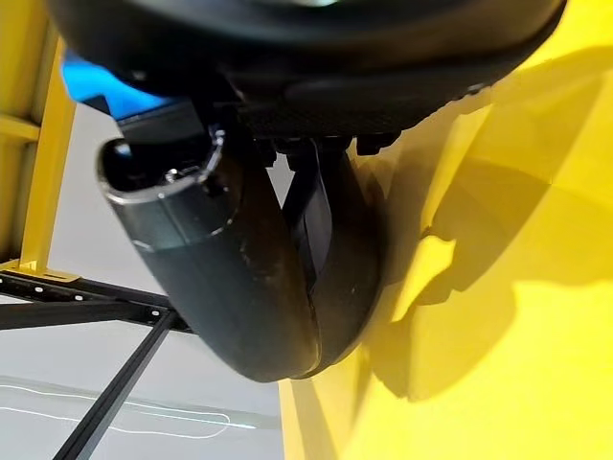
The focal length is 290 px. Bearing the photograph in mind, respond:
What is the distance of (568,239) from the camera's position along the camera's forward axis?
6.8 cm

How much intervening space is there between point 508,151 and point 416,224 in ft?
0.15

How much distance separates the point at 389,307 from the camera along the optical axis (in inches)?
5.28

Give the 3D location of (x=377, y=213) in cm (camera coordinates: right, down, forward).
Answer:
(4.1, -1.4, 16.2)

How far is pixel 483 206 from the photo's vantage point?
0.308ft

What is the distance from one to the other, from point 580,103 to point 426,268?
0.07 metres

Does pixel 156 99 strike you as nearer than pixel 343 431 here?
Yes

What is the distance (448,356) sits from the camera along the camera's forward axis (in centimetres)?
9.6

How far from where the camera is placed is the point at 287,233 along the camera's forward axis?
6.5 centimetres

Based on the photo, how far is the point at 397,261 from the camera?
0.13 meters

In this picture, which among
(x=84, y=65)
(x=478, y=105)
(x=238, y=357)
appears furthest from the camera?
(x=478, y=105)

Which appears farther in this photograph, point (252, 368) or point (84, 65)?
point (252, 368)

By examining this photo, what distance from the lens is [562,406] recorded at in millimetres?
61

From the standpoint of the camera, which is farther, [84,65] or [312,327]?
[312,327]

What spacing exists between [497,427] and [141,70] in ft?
0.36

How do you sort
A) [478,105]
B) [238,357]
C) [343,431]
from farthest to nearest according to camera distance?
[343,431] → [478,105] → [238,357]

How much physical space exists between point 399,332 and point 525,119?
8.8 centimetres

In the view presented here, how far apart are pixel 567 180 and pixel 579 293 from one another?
0.090 feet

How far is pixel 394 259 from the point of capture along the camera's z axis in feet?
0.45

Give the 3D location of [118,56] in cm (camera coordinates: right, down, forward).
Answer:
(-2.7, -2.6, 4.1)

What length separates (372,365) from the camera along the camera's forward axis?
140mm

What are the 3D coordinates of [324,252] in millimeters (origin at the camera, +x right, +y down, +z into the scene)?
(7, 5, 109)
